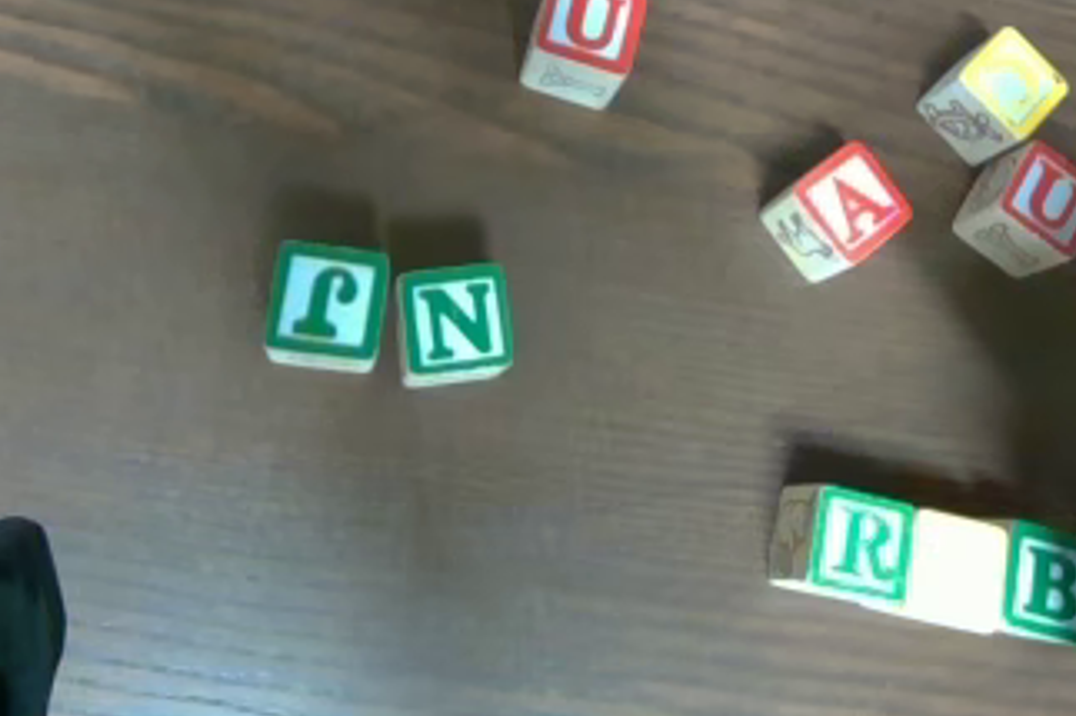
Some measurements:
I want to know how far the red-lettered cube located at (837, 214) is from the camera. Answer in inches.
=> 13.0
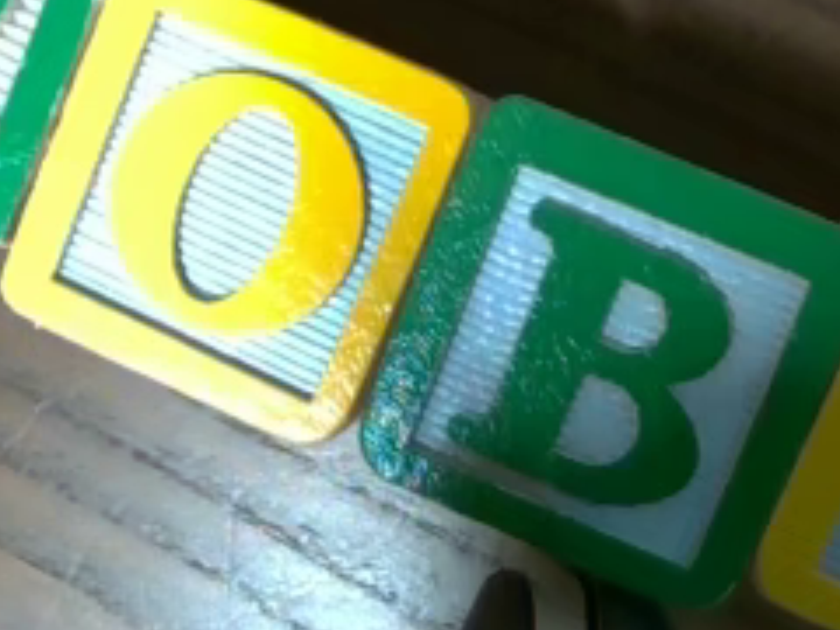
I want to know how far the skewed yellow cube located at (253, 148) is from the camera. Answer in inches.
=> 3.3
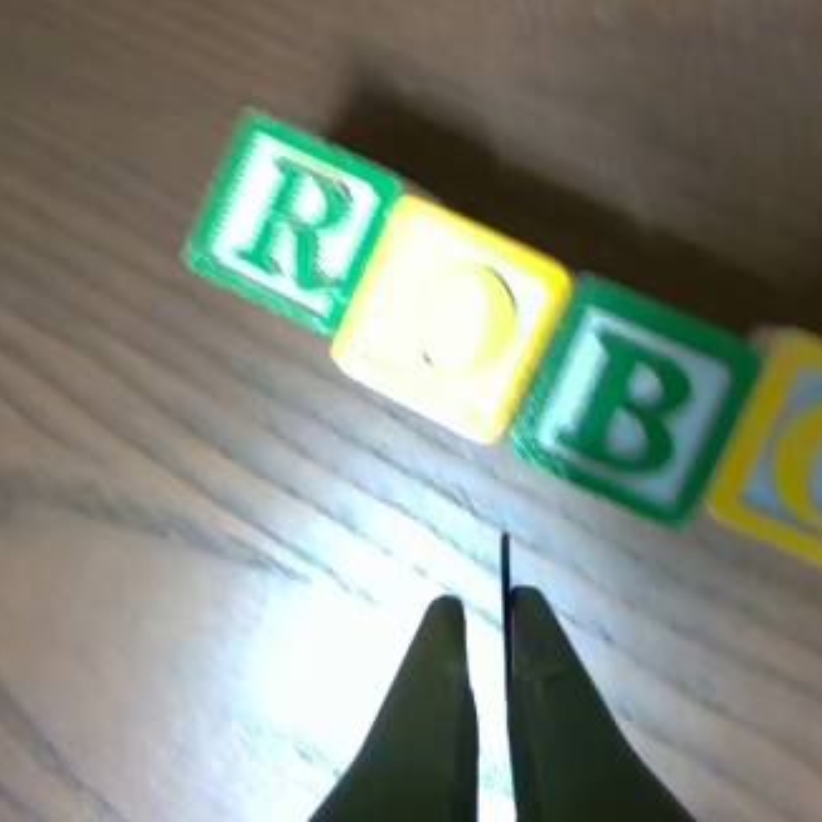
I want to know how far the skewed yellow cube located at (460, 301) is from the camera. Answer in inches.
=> 5.0
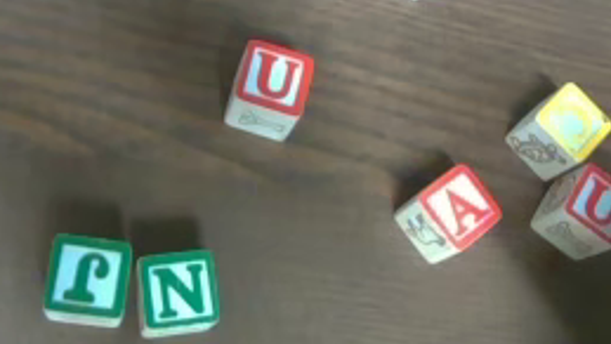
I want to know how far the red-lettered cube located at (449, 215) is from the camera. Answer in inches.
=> 13.0
